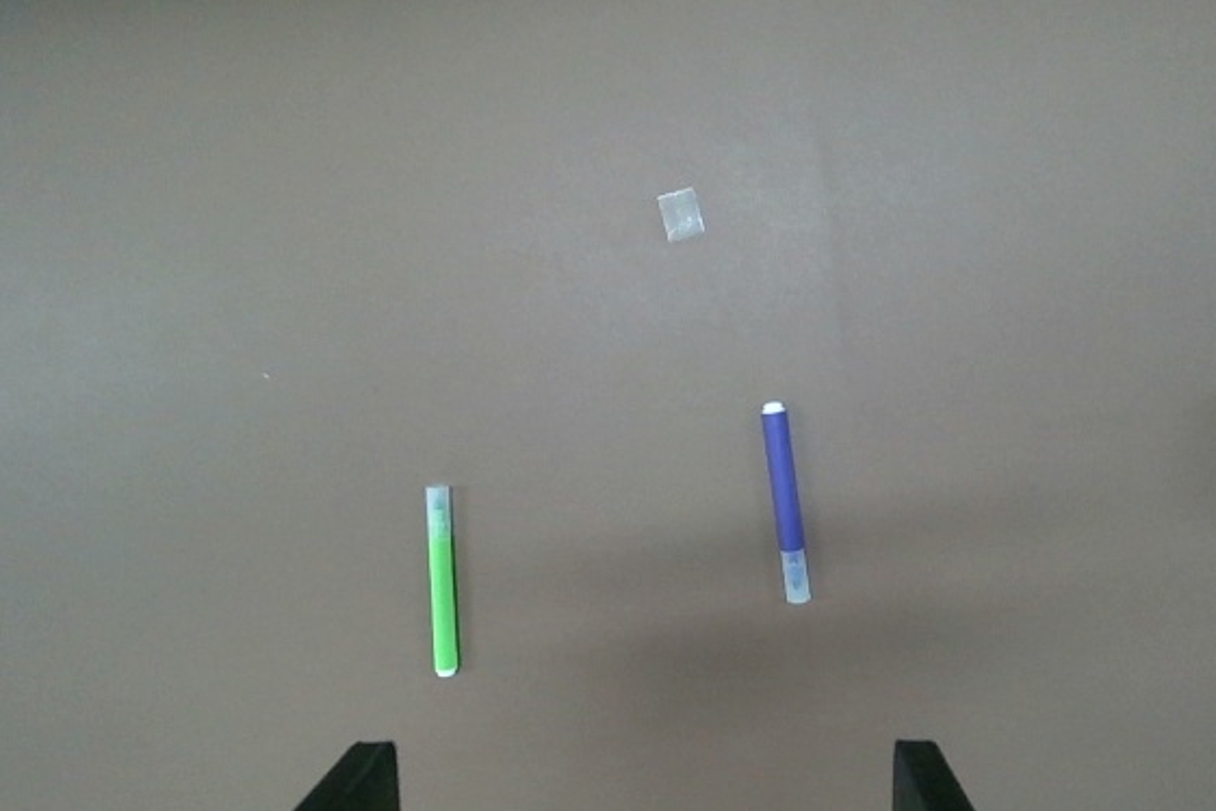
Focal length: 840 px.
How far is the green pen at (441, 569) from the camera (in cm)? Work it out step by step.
True size ≈ 13.1 cm
Edge pixels: (437, 486), (447, 674)
Size in the image = sqrt((447 - 437)^2 + (674 - 486)^2) = 188 px
Distance = focal length * true size / size in the image = 840 * 13.1 / 188 = 58.5 cm
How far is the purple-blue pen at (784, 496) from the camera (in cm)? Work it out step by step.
True size ≈ 13.5 cm
Edge pixels: (772, 401), (799, 603)
Size in the image = sqrt((799 - 772)^2 + (603 - 401)^2) = 204 px
Distance = focal length * true size / size in the image = 840 * 13.5 / 204 = 55.6 cm
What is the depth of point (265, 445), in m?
0.577
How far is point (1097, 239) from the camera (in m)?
0.518
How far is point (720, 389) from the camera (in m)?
0.548
